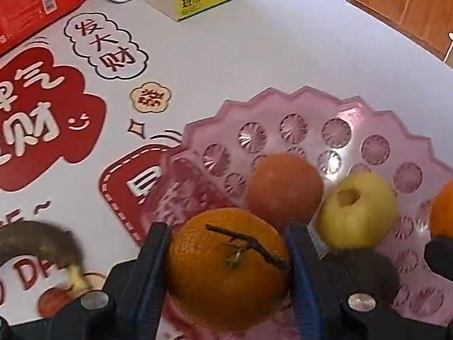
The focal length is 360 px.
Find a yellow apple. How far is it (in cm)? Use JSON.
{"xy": [359, 211], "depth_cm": 26.7}
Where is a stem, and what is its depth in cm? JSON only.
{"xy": [257, 246], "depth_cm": 9.6}
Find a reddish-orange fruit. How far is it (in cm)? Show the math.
Pixel: (284, 189)
Edge pixels: (252, 168), (315, 210)
Apparent size = sqrt((315 - 252)**2 + (210 - 168)**2) = 76 px
True size ~ 6.3 cm
Distance = focal length * true size / apparent size = 360 * 6.3 / 76 = 29.8 cm
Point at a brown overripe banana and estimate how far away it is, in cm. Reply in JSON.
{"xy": [19, 252], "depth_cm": 28.1}
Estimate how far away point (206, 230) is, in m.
0.101
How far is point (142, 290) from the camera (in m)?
0.081
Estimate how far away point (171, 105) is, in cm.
42.8
